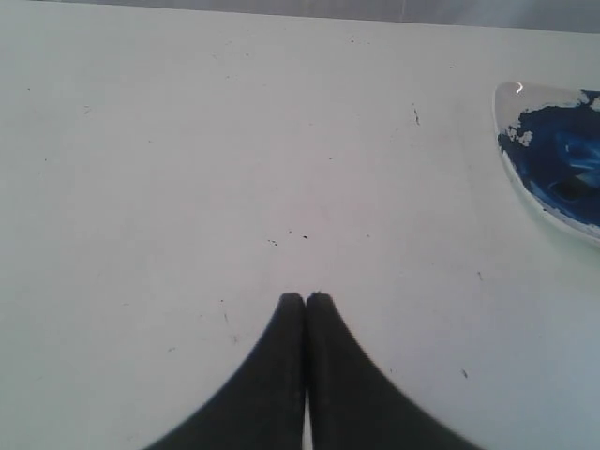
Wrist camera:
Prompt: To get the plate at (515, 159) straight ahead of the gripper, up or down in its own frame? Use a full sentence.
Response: In the end effector's frame, the vertical direction toward the plate at (515, 159) is down.

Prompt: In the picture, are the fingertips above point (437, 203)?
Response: No.

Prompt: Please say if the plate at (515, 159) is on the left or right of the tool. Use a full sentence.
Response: Compared with the jaws, the plate at (515, 159) is off to the right.

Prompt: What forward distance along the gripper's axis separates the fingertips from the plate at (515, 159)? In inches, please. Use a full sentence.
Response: Depth-wise, along the approach, the plate at (515, 159) lies in front of the fingers by 10.6 inches.

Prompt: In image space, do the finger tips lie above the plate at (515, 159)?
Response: No.

